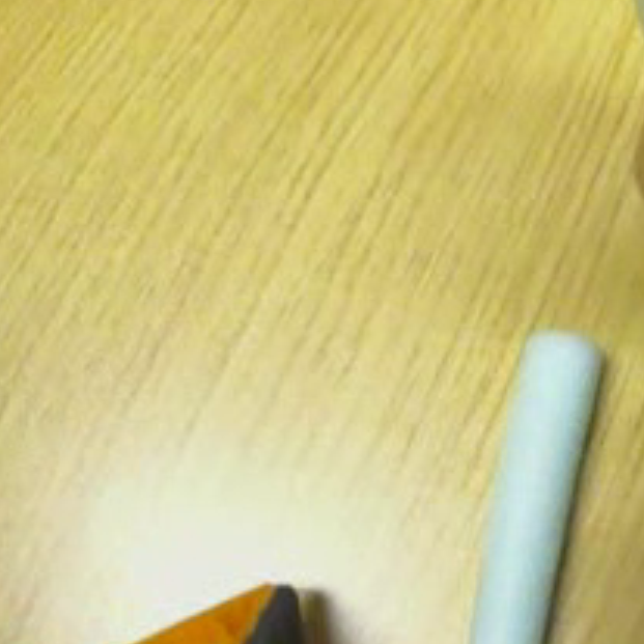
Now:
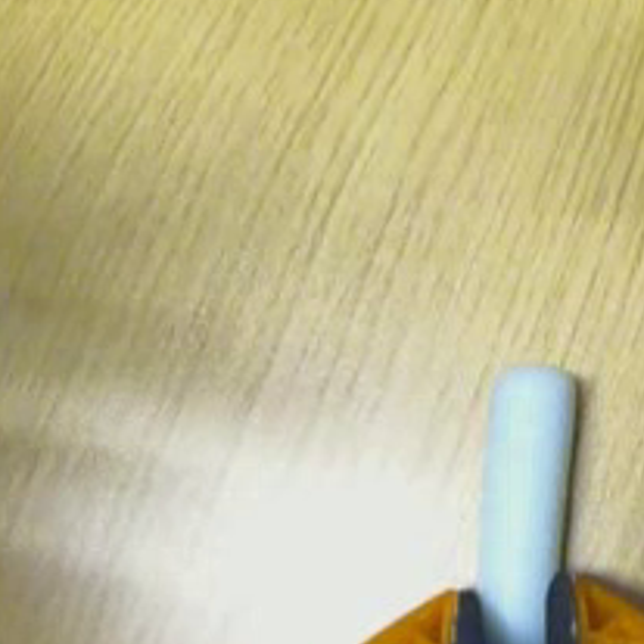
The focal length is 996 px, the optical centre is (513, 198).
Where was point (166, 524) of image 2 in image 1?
[133, 466]
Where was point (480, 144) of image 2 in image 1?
[461, 134]
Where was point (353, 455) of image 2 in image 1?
[319, 413]
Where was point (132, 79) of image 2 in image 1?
[135, 53]
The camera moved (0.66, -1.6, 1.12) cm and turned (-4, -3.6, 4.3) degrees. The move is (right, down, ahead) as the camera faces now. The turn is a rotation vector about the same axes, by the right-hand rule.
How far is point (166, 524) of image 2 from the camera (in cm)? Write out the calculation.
In image 1: (133, 466)
Lens distortion: too large to triangulate
Depth by eye ≈ 15.5 cm
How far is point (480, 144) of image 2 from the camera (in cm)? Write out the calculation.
In image 1: (461, 134)
Lens distortion: too large to triangulate
Depth by eye ≈ 18.0 cm
